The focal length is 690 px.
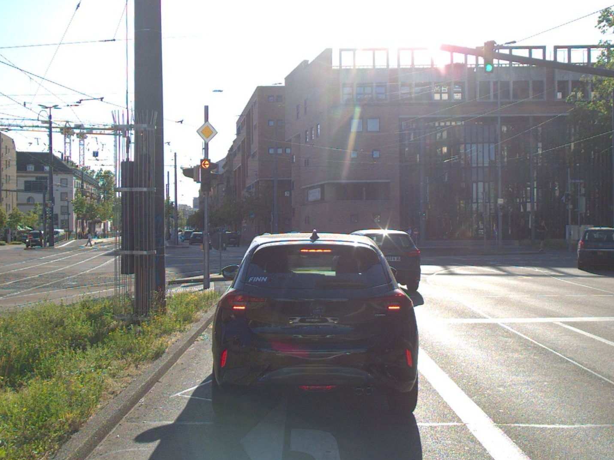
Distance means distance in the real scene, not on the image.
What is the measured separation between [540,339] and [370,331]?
17.4 feet

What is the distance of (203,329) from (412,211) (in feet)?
221

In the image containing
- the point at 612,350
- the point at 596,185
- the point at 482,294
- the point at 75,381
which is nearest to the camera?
the point at 75,381

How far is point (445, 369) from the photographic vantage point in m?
7.53

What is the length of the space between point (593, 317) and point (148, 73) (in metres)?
8.43

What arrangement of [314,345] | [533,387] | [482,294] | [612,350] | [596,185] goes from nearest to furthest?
[314,345], [533,387], [612,350], [482,294], [596,185]

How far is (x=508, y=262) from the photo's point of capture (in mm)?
30612

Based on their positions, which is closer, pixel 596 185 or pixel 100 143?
pixel 100 143

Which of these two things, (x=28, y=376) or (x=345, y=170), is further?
(x=345, y=170)

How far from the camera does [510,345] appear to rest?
9.09 metres

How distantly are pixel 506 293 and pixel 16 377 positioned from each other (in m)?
12.5

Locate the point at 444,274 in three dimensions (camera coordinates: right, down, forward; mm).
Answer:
(4698, 1453, 23505)

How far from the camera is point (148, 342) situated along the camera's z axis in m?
8.61

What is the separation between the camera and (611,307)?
13625 millimetres

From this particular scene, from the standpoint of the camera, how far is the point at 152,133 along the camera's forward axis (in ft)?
34.7

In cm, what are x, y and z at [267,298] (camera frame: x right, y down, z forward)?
(-30, 50, 530)

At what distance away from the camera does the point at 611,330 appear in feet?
34.2

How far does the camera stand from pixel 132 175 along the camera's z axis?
34.3 feet

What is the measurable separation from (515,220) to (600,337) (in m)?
63.5

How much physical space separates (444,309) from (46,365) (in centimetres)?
799

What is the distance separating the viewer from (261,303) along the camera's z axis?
529 cm

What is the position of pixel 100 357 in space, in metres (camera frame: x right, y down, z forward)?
(-2.13, 1.25, 7.20)
